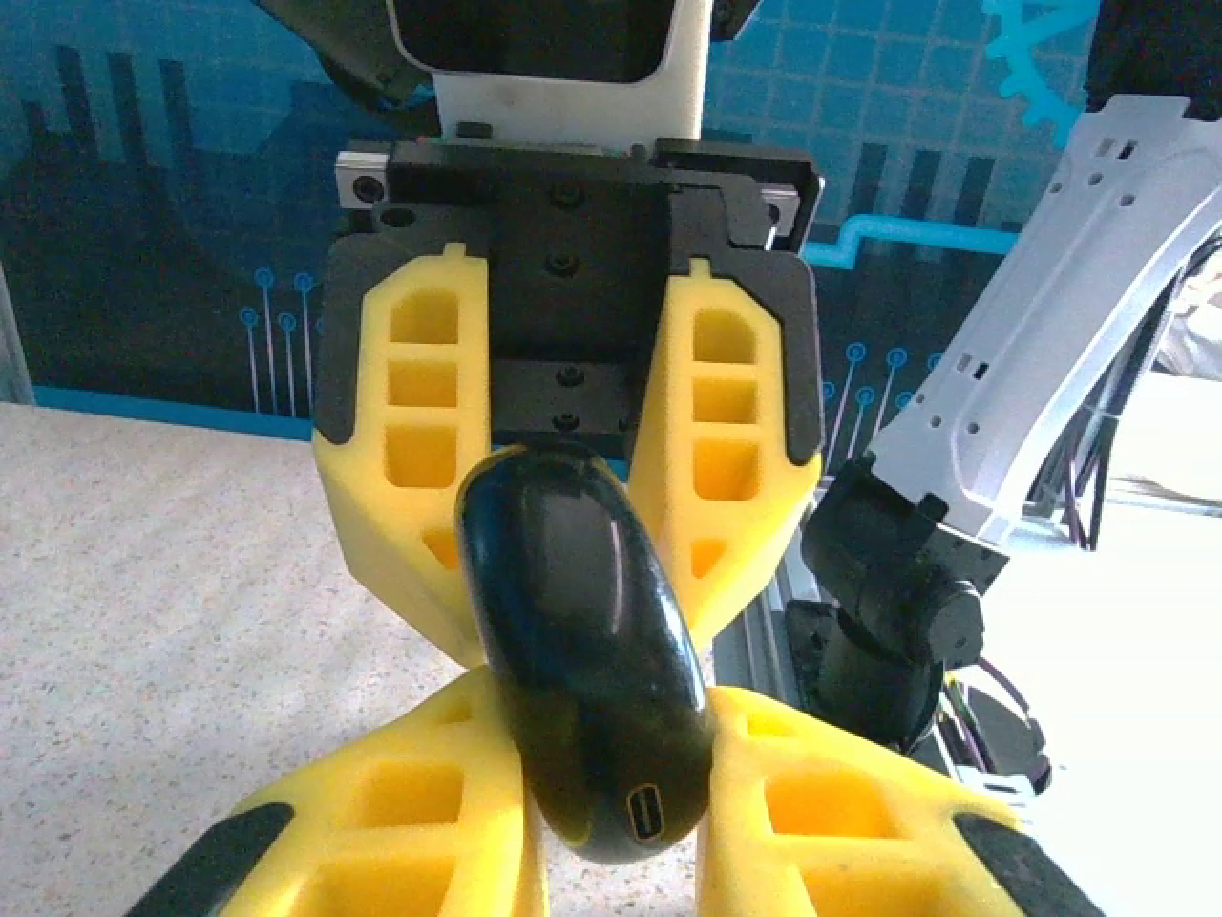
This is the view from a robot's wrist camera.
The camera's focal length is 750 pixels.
The actual length of the case at (571, 633) is close to 42 millimeters.
Width-wise, the case at (571, 633) comes in at 18 millimeters.
The case at (571, 633) has a depth from the camera of 66 millimeters.
